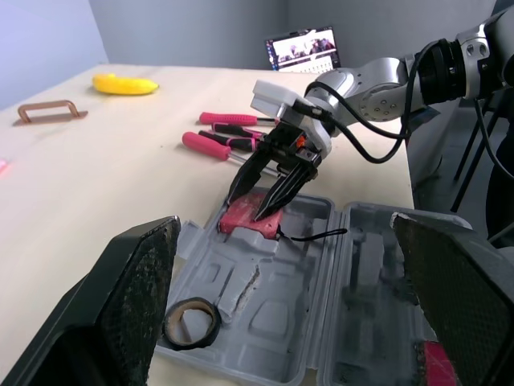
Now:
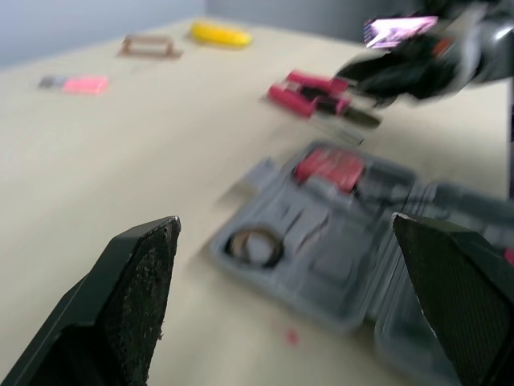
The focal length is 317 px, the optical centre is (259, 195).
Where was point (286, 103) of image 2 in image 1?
[201, 148]
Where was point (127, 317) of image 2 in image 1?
on the gripper
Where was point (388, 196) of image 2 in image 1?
[310, 230]
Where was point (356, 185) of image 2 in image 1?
[279, 225]
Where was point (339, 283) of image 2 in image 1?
[278, 338]
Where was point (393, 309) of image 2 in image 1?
[331, 353]
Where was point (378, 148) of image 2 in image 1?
hidden
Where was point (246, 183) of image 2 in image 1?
hidden
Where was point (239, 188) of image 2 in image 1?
hidden
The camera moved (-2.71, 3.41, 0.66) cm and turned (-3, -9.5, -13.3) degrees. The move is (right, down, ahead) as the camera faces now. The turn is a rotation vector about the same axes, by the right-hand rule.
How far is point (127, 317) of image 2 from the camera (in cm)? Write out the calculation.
Match in image 1: it moves with the camera, so can't triangulate
Estimated depth ≈ 6.4 cm
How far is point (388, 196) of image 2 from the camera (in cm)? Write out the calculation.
Match in image 1: (310, 230)
Lens distortion: small
Without the rotation = (310, 230) rotated by (3, 9.5, 13.3) degrees = (357, 232)
Shift in y = 232 − 196 = 36 px
Pixels from centre = 232 − 195 = 37 px
Depth = (focal length × move down − pixels from centre × move ahead) / shift = (317 × 3.41 − 37 × 0.66) / 36 = (1080.97 − 24.42) / 36 = 1056.55 / 36 = 29.3 cm
